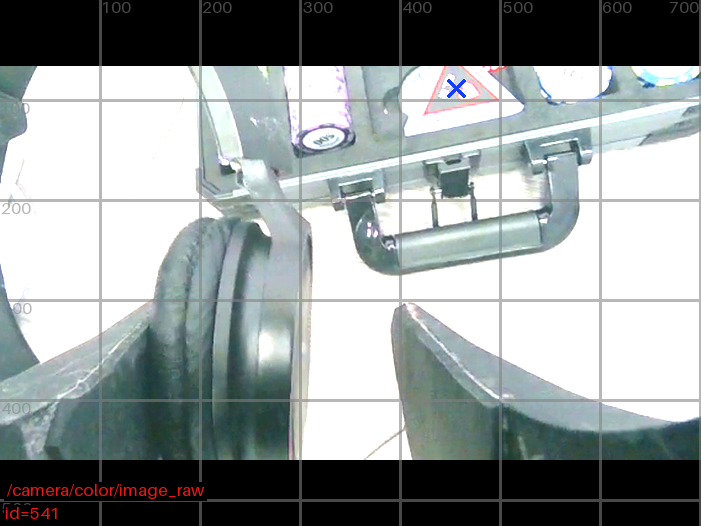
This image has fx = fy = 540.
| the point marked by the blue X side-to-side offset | Right: 10.6cm |
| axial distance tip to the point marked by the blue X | 21.0cm |
